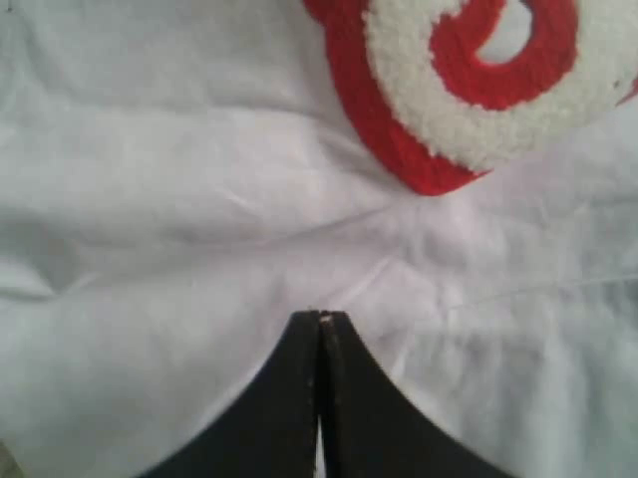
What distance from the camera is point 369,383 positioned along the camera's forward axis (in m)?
0.08

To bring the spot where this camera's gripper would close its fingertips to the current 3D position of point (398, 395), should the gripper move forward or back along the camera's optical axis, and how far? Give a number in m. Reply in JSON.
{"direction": "back", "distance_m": 0.040}

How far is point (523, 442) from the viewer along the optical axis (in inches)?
6.24

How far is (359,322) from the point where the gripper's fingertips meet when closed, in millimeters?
44

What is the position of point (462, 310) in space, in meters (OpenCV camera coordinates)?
(0.047, 0.031, 0.161)

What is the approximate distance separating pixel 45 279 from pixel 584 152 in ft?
0.60

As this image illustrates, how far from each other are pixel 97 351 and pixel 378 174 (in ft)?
0.36

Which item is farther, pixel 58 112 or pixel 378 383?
pixel 58 112

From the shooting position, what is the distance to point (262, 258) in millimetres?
164

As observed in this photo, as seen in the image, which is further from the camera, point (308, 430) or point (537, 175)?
point (537, 175)

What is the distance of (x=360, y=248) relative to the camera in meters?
0.16

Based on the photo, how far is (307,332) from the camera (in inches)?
4.03

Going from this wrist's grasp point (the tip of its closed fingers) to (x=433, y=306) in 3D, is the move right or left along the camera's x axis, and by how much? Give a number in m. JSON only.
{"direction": "right", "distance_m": 0.036}

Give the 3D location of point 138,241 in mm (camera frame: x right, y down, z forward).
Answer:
(-60, 8, 165)

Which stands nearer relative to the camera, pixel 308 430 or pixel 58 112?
pixel 308 430

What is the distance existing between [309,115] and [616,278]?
0.373ft

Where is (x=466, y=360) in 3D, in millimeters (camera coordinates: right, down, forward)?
(48, 47, 160)

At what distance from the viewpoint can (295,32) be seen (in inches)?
6.63

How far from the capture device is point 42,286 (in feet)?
0.54

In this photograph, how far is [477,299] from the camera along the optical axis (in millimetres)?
161

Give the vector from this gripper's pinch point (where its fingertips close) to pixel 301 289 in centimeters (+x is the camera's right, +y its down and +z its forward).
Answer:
(-0.7, -0.8, 4.3)

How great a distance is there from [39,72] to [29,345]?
0.09m

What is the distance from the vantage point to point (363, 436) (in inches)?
2.66

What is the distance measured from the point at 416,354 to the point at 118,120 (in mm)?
127

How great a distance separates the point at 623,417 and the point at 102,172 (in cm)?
18.8
